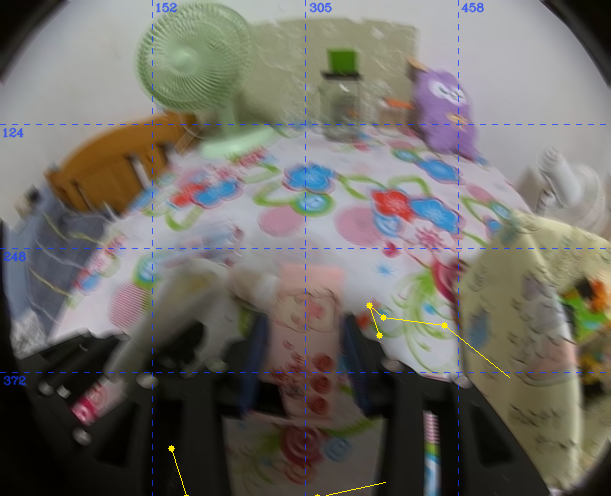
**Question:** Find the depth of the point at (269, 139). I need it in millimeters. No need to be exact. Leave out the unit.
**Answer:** 434

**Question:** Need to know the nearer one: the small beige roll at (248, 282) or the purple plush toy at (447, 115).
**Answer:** small beige roll

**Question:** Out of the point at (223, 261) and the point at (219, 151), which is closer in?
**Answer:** point at (223, 261)

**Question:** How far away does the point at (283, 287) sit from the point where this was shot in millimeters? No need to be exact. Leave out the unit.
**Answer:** 133

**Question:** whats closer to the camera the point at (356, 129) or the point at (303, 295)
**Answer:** point at (303, 295)

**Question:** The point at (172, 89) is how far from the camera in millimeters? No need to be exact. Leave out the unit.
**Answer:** 263

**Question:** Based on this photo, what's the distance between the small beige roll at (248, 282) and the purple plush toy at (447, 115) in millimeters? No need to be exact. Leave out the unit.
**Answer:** 472

